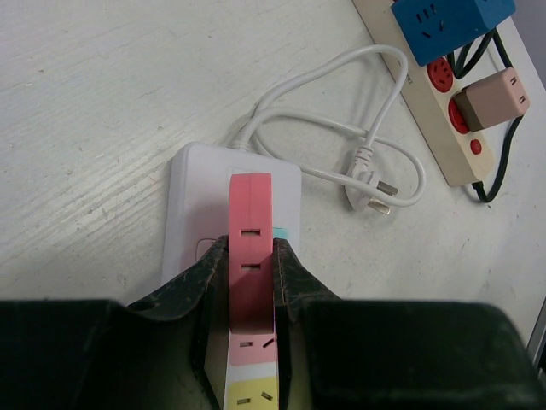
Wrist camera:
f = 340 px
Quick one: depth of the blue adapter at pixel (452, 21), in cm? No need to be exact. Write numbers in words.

Twenty-six centimetres

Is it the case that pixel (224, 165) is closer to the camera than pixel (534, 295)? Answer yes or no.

Yes

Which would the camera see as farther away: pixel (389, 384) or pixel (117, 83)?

Pixel (117, 83)

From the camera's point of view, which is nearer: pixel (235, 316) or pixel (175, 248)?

Pixel (235, 316)

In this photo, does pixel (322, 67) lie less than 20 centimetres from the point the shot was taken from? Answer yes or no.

No

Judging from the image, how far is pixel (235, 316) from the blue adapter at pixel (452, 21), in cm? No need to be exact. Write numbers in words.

Twenty-nine centimetres

